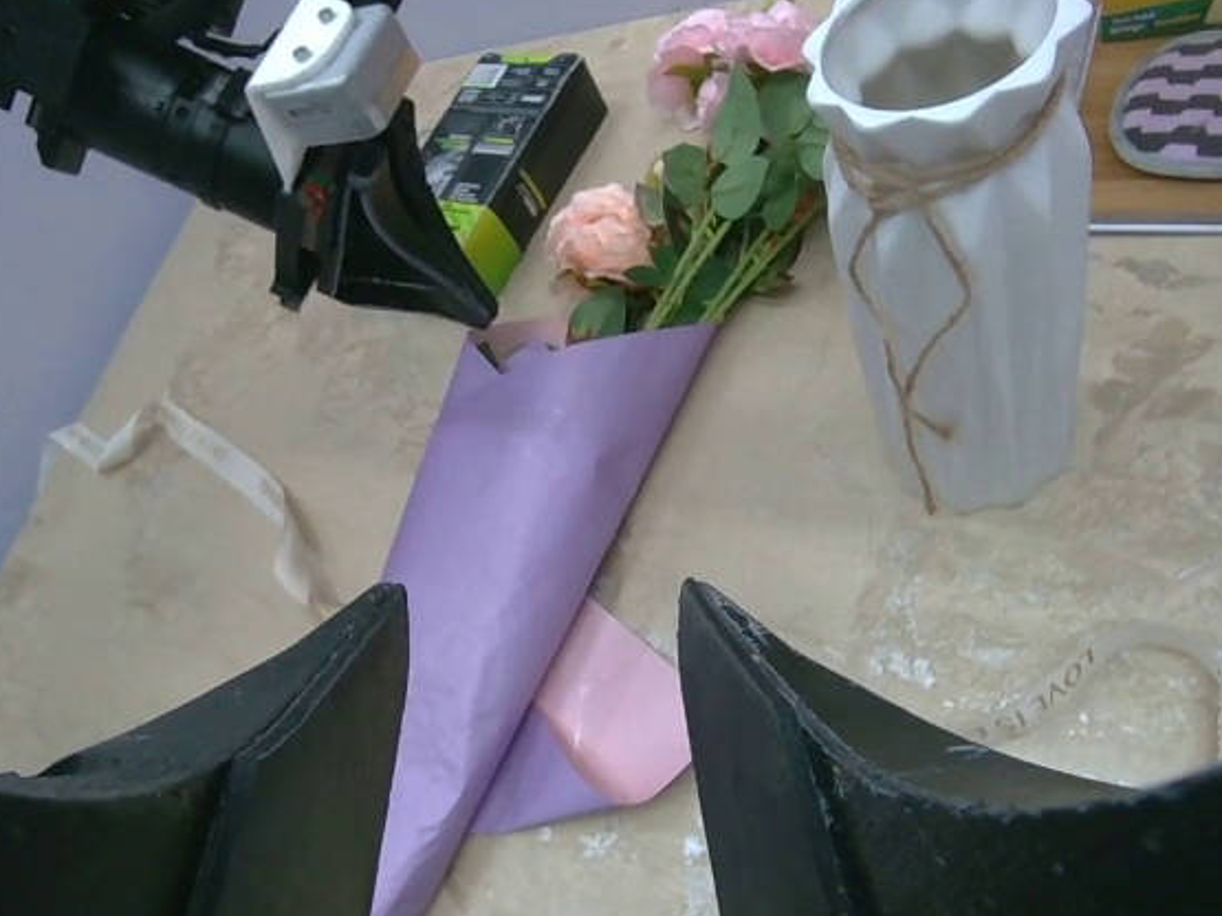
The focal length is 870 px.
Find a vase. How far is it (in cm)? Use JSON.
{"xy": [958, 166], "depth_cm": 23.6}
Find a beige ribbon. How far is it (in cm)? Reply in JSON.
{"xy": [895, 188], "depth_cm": 24.8}
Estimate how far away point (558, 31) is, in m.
0.720
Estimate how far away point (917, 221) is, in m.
0.252
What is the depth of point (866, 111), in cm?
23.0
